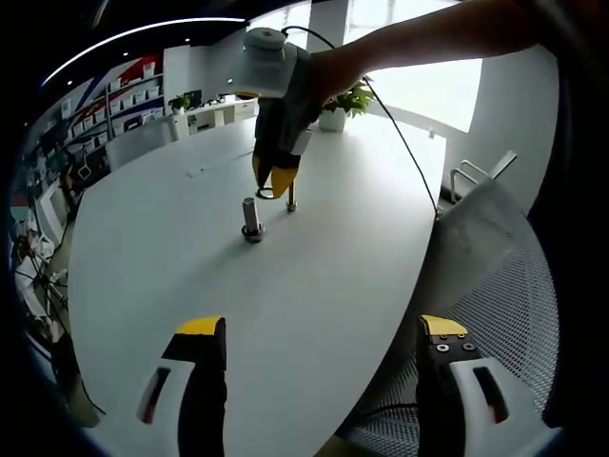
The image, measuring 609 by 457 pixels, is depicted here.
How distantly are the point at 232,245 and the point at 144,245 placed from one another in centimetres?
18.9

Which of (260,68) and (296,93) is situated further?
(296,93)

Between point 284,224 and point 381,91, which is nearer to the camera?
point 284,224

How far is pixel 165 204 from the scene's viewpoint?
0.372 m

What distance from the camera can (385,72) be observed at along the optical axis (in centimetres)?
203.6

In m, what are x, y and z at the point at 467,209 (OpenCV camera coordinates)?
(0.295, -0.044, 0.305)

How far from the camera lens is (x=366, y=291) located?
246 mm

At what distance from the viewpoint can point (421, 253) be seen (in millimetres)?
302

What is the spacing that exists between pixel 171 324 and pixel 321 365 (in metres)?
0.184

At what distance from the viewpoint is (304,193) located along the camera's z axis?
1.374 feet

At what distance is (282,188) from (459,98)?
2.877 metres

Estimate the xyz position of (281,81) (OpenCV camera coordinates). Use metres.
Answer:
(-0.030, -0.138, 0.143)

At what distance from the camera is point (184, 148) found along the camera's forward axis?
704 millimetres

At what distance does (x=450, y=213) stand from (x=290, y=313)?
0.366 meters

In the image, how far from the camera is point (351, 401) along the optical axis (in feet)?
0.468

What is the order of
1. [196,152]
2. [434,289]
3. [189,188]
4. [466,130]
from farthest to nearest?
[466,130] > [196,152] > [189,188] > [434,289]

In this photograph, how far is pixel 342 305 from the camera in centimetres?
23.0
